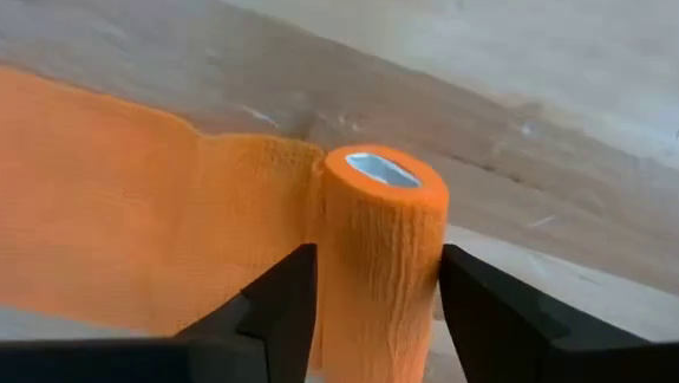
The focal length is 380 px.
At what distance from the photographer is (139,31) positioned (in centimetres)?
10.9

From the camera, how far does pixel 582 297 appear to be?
15.0 centimetres

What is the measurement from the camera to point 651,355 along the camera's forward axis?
0.133ft

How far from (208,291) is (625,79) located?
0.510 ft

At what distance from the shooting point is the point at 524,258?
142mm

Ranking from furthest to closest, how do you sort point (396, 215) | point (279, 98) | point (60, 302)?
1. point (60, 302)
2. point (279, 98)
3. point (396, 215)

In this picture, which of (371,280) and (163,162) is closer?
(371,280)

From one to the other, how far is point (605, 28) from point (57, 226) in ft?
0.616

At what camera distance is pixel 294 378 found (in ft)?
0.259

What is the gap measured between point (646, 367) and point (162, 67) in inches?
4.97

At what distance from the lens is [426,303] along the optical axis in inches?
4.26

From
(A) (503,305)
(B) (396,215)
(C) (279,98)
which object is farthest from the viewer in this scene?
(C) (279,98)

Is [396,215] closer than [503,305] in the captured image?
No

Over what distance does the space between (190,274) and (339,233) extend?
0.067m

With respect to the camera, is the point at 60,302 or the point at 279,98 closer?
the point at 279,98

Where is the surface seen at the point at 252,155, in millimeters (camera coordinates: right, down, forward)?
(-28, -12, 124)

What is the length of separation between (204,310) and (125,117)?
7.6 centimetres

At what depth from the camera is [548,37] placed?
0.353ft

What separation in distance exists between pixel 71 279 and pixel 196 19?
0.110 meters

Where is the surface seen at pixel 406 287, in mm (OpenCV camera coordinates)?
(18, 26, 104)

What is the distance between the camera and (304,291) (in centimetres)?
8.4

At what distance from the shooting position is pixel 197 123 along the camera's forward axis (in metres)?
0.121

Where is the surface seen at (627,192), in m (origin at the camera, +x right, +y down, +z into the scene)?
(0.099, 0.000, 0.129)
